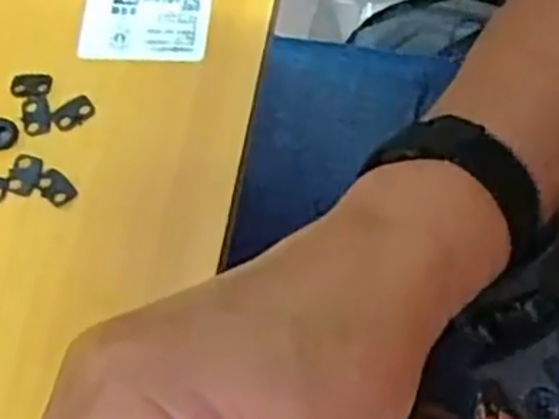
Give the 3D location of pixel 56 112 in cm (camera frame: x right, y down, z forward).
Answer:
(-9.9, -4.3, 38.5)

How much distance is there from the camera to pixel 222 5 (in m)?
0.394

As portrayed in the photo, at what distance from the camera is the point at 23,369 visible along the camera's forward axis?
0.341m

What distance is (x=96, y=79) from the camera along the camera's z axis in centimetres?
38.9

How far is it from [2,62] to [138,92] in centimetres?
6.3

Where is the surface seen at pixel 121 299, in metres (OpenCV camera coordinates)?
(-0.065, 0.037, 0.351)

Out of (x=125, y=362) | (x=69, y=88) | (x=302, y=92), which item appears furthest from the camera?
(x=302, y=92)

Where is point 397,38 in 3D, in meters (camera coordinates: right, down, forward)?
(0.138, -0.200, 0.963)

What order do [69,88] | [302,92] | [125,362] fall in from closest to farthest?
[125,362]
[69,88]
[302,92]

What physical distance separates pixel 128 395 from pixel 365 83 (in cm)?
28.6

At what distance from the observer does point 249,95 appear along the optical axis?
381mm

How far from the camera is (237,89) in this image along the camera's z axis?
381 millimetres

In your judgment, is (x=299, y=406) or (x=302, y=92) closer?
(x=299, y=406)

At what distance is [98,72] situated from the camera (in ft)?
1.283

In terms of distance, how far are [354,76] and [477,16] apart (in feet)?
1.863

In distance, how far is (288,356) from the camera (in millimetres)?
189

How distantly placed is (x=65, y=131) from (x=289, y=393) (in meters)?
0.230

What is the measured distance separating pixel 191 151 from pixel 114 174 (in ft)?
0.114

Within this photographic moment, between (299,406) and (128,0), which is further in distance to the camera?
(128,0)

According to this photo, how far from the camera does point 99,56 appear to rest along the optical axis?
0.396 meters

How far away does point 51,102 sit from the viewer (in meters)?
0.387

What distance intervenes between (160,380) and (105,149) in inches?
8.29

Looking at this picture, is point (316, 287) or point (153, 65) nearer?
point (316, 287)
